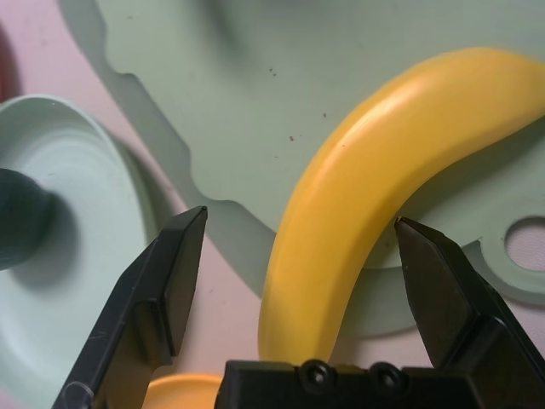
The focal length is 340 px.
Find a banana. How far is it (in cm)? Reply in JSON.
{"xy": [462, 100], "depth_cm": 9.5}
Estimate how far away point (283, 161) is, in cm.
15.5
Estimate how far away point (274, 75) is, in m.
0.16
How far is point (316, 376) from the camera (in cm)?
6.1
